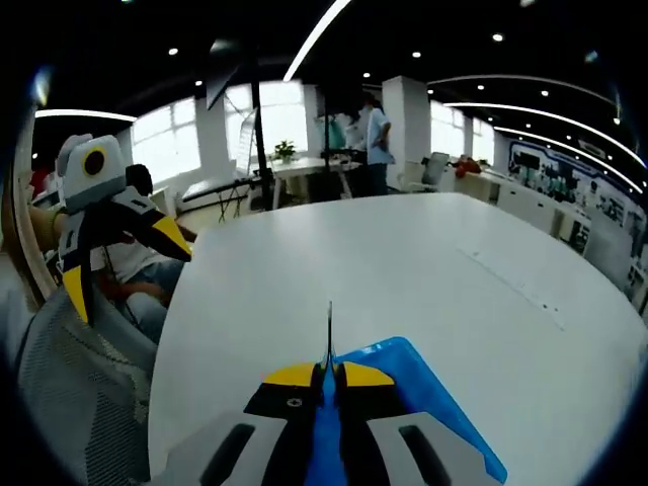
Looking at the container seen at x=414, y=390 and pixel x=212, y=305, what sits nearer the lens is the container seen at x=414, y=390.
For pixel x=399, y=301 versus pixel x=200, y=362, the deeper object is pixel x=399, y=301.
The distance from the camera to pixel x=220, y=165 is 342.7 centimeters.
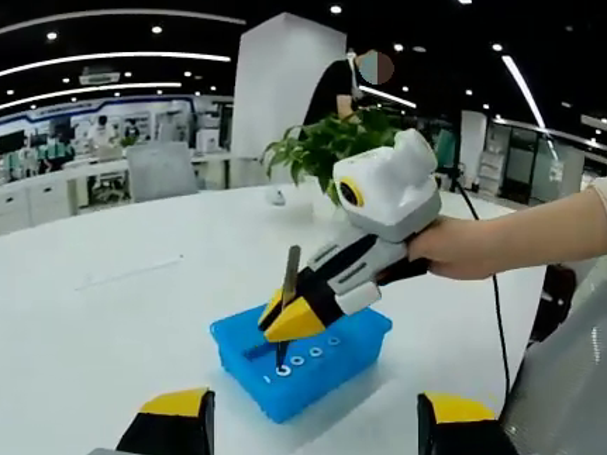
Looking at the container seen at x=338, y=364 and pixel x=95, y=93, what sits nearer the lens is the container seen at x=338, y=364.
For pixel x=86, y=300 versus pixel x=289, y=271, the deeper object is pixel x=86, y=300.
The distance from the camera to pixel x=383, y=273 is 22.2 centimeters.
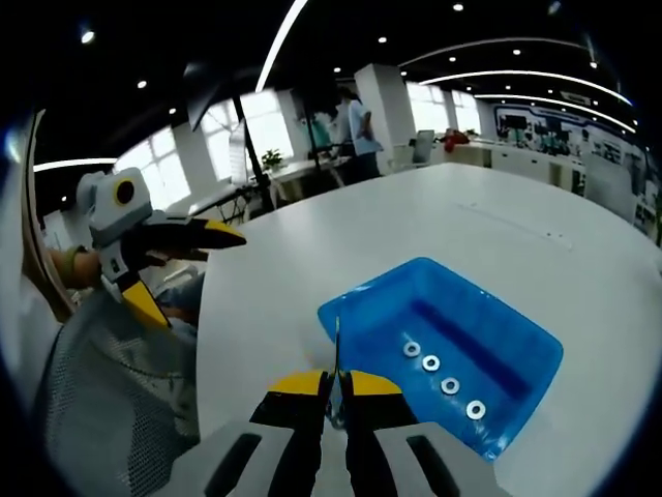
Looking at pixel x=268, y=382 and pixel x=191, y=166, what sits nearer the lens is pixel x=268, y=382.
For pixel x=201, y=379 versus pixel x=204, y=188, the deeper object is pixel x=204, y=188.
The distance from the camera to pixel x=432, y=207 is 45.0 centimeters.
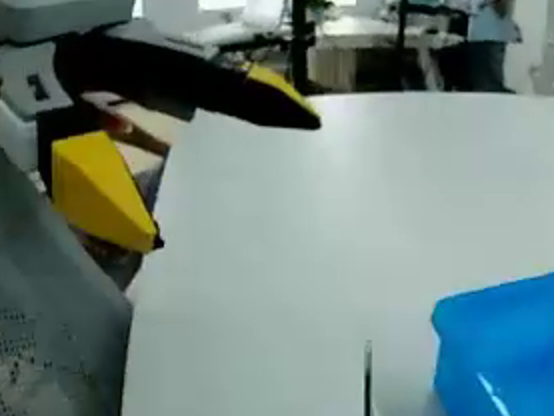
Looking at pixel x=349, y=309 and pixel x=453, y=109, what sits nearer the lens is pixel x=349, y=309.
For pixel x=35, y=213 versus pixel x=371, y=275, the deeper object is pixel x=371, y=275.
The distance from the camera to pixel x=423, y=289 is 26.0 centimeters.
